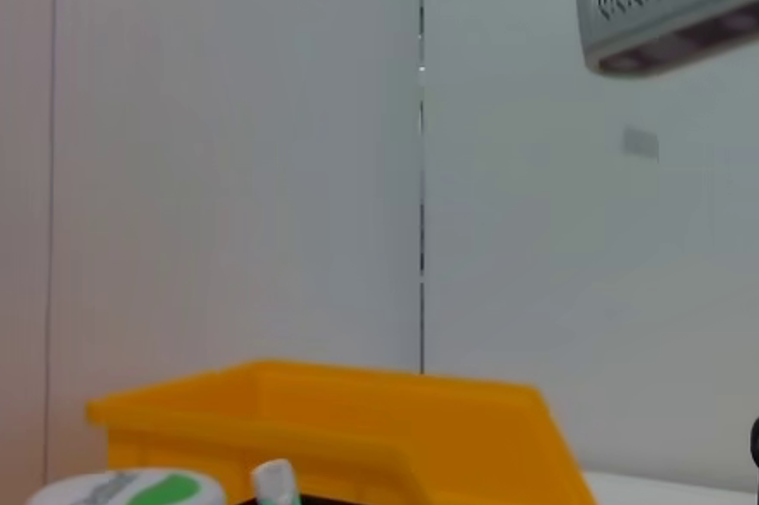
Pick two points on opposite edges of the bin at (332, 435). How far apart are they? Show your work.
True size ≈ 22.5 cm
Edge pixels: (107, 445), (566, 445)
Apparent size = 566 - 107 = 459 px
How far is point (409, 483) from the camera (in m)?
0.427
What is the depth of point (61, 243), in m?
0.586
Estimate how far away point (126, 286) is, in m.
0.626
